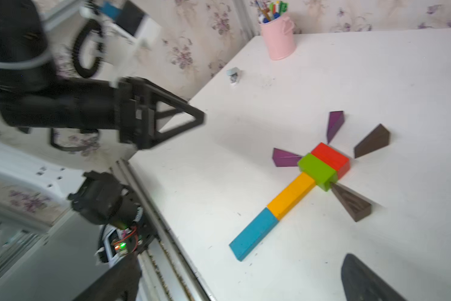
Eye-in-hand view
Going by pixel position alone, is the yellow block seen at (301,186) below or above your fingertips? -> Above.
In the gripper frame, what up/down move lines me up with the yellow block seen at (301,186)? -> Down by 13 centimetres.
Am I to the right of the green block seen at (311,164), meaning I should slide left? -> No.
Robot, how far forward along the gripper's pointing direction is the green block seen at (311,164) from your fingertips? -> About 25 centimetres.
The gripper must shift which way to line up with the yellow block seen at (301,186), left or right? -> Right.
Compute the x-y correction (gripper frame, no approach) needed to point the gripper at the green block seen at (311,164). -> Right by 13 centimetres / down by 10 centimetres.
